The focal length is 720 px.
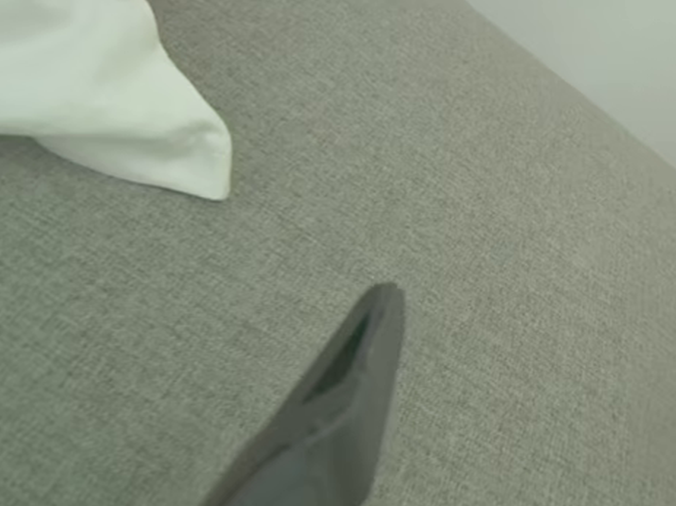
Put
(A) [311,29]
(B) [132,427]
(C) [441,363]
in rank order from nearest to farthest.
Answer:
(B) [132,427] < (C) [441,363] < (A) [311,29]

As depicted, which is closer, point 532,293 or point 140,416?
point 140,416

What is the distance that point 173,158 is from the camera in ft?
0.680

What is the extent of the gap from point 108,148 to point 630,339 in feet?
0.609

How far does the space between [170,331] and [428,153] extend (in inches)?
5.00

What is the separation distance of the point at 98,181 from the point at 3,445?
7.4cm

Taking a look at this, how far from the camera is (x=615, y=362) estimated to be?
0.794ft

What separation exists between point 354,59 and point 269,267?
12.0 cm

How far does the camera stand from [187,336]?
189 mm

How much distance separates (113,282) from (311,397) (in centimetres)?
11.5

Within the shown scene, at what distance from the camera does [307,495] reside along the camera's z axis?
7.9 centimetres

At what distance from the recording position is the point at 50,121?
0.187m

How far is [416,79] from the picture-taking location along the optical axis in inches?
12.07

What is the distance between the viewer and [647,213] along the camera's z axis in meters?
0.330

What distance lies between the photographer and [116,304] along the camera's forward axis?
0.188 meters

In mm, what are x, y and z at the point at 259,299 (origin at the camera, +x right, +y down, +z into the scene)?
(-20, 13, 202)

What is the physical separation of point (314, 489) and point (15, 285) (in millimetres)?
124

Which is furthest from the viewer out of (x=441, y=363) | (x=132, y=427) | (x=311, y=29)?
(x=311, y=29)

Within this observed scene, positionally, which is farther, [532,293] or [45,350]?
[532,293]

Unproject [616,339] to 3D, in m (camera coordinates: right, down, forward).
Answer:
(0.104, 0.033, 0.250)

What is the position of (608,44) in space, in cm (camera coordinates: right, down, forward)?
(21.7, -17.3, 54.7)

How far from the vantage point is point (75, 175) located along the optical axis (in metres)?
0.206

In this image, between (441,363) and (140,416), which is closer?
(140,416)
